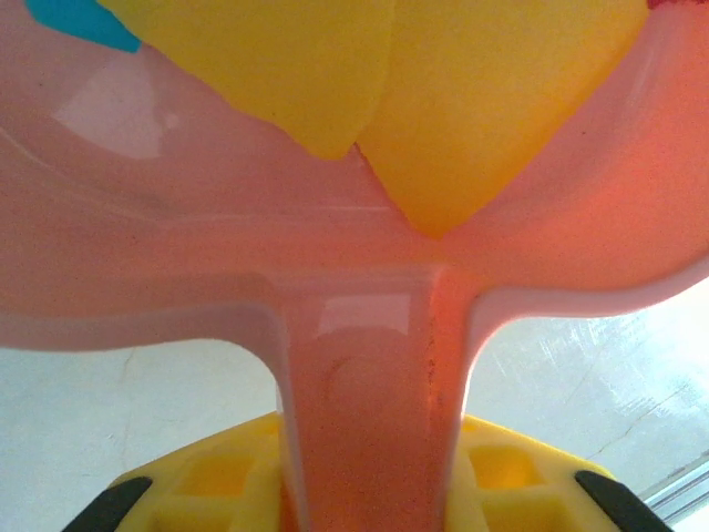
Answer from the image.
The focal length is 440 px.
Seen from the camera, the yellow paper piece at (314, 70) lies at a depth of 0.072 m.
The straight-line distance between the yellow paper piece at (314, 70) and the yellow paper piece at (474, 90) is 0.028 m.
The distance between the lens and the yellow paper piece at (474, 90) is 0.076 m.
